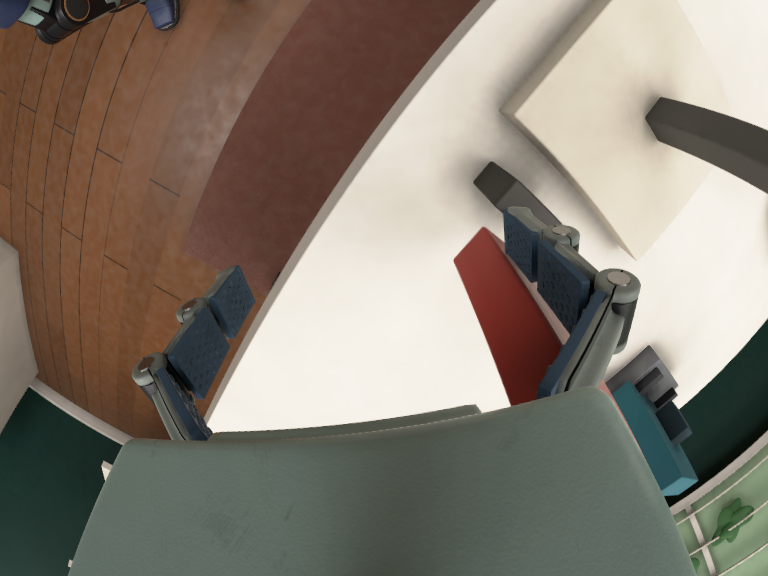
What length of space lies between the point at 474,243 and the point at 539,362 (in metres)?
0.096

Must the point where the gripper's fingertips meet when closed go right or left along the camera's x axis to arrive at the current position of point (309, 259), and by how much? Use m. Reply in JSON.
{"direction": "left", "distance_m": 0.052}

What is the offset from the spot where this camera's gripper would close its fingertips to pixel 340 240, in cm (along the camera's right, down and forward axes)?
(-2.6, -2.0, 8.4)

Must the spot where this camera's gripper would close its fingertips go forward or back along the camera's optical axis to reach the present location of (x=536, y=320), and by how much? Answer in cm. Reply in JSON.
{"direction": "back", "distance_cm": 4.3}

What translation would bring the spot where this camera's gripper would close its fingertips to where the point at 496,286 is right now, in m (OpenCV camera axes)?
(0.062, 0.015, -0.011)

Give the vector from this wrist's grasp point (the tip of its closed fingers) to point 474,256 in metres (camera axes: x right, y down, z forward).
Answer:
(0.059, -0.002, 0.019)

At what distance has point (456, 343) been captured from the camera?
0.321m

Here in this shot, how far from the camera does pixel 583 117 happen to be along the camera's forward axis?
0.572 feet

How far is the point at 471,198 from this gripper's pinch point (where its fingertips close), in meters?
0.111

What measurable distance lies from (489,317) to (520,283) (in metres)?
0.022

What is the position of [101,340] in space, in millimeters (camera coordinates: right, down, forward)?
(-1520, 282, 1358)

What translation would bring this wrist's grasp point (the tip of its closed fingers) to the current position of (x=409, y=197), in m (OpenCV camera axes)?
(0.025, -0.049, 0.067)

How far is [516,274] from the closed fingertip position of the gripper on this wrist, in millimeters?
72

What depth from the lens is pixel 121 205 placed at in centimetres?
98.1

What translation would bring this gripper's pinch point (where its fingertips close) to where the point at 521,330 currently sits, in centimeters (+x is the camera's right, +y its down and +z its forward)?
(6.4, 3.3, -3.8)

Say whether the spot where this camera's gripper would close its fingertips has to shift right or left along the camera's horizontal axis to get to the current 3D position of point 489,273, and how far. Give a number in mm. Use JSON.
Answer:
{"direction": "right", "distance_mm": 61}

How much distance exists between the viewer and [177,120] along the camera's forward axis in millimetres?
847

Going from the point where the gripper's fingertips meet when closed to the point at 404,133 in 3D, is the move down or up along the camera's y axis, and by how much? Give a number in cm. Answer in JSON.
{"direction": "up", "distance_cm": 8.7}

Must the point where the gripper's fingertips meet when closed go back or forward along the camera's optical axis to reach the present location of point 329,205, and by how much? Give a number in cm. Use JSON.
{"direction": "forward", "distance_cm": 9.9}

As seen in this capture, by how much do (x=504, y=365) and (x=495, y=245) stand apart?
7.2cm
